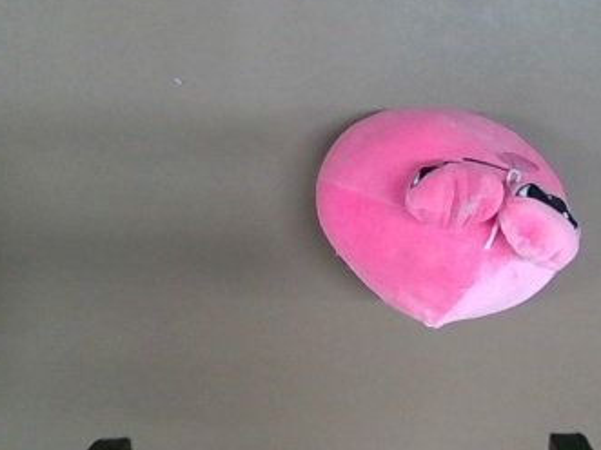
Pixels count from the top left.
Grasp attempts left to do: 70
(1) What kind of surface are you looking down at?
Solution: It is a plain, smooth, greyish surface with almost nothing on it.
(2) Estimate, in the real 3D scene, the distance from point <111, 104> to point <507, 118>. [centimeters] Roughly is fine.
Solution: 32 cm.
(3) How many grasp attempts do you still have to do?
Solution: I have 70 grasp attempts left to do.
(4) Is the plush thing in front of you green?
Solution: No, it's pink.
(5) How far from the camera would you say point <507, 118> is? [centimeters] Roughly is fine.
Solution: 56 cm.
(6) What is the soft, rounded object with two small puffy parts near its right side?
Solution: It looks like a stuffed plush toy.
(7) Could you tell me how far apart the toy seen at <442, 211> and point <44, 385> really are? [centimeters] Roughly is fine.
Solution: 42 cm.
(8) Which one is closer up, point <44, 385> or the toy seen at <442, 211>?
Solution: The toy seen at <442, 211>.
